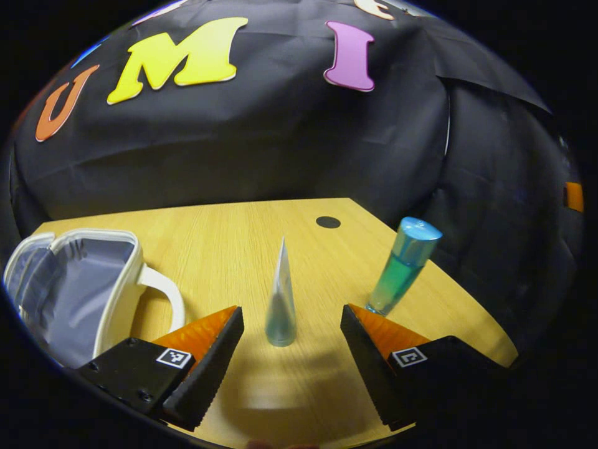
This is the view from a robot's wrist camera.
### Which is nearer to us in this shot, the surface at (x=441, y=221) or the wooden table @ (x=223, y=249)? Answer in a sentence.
Of the two, the surface at (x=441, y=221) and the wooden table @ (x=223, y=249), the one nearest the camera is the wooden table @ (x=223, y=249).

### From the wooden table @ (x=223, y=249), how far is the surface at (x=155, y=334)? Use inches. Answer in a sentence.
Taking depth into account, the wooden table @ (x=223, y=249) and the surface at (x=155, y=334) are 7.5in apart.

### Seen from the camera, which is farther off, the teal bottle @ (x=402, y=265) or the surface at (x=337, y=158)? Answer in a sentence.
As for the teal bottle @ (x=402, y=265) and the surface at (x=337, y=158), the farther away is the surface at (x=337, y=158).

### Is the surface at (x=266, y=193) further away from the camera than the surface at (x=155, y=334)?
yes

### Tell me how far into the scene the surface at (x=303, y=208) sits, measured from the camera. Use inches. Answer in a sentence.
In camera coordinates, the surface at (x=303, y=208) has a depth of 18.7in.

